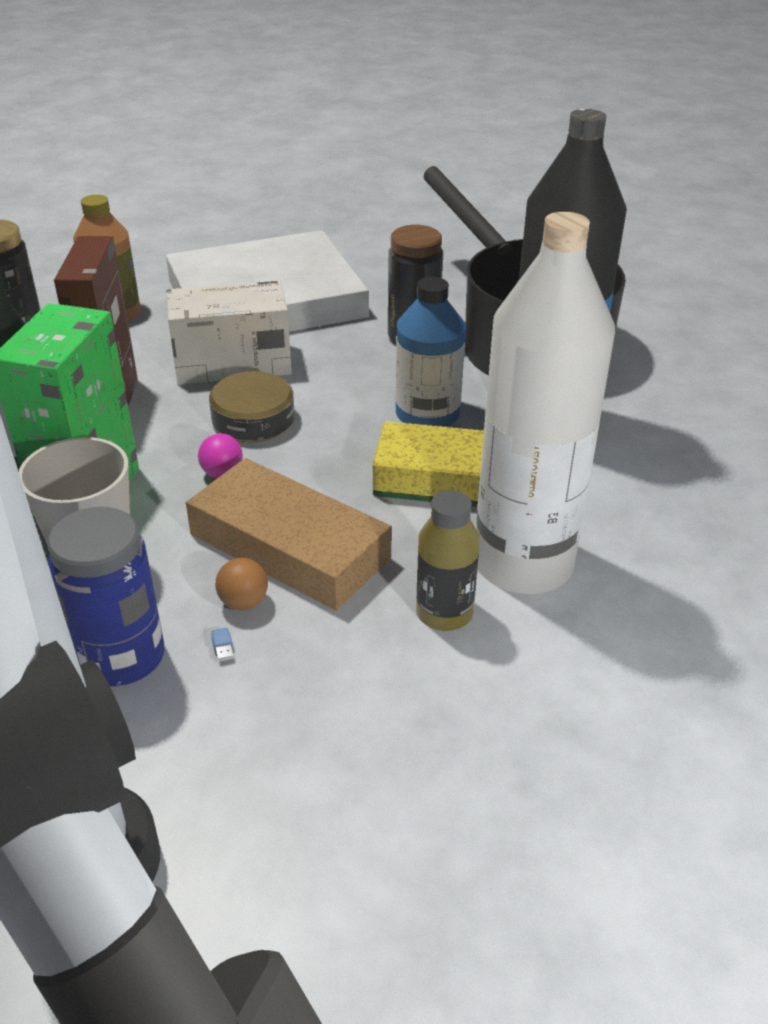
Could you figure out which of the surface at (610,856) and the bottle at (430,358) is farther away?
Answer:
The bottle at (430,358) is more distant.
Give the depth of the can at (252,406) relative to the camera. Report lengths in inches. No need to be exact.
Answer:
Around 40 inches.
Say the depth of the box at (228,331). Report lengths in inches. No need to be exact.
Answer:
42 inches, roughly.
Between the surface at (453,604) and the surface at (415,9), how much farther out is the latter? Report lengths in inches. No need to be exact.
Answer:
Around 58 inches deeper.
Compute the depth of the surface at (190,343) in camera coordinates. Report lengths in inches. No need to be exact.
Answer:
The depth is 42 inches.
